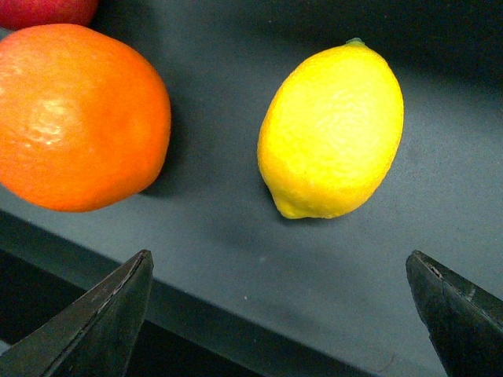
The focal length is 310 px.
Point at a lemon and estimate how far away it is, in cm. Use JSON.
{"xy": [331, 135], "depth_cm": 12.8}
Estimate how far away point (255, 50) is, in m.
0.20
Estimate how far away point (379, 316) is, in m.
0.18
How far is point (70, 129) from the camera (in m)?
0.13
